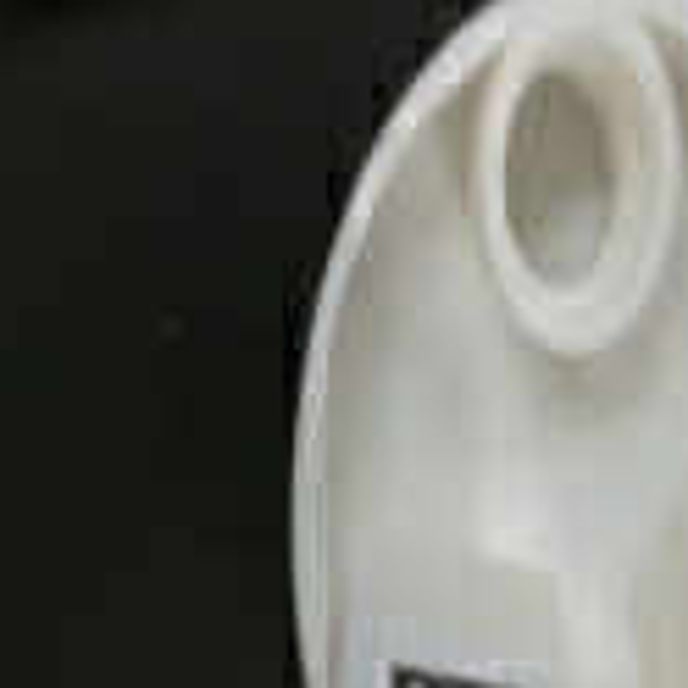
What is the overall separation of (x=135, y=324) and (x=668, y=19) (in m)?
0.10

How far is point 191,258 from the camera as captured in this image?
0.17 meters

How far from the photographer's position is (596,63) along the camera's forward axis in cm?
14.8

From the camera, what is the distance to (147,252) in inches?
6.75

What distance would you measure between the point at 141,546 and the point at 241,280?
3.5 centimetres

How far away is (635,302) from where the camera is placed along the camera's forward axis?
14.1 cm

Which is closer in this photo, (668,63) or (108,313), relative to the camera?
(668,63)

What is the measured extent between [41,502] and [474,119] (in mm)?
92

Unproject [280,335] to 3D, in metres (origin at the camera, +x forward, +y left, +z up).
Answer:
(0.172, 0.012, 0.001)

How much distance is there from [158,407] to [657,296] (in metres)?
0.10

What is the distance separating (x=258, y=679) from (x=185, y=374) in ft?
0.12

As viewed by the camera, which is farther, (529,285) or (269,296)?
(269,296)

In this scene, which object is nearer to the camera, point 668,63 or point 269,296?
point 668,63

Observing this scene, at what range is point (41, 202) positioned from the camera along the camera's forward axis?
171mm

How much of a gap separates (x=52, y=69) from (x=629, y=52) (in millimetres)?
104

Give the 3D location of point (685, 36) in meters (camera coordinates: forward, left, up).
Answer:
(0.139, -0.055, 0.028)

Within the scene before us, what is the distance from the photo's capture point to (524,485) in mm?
164

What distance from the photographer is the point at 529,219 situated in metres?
0.16

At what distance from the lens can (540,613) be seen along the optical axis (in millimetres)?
132

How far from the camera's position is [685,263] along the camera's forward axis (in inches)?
6.32

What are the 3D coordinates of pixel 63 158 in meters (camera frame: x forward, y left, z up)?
(0.171, 0.052, 0.019)
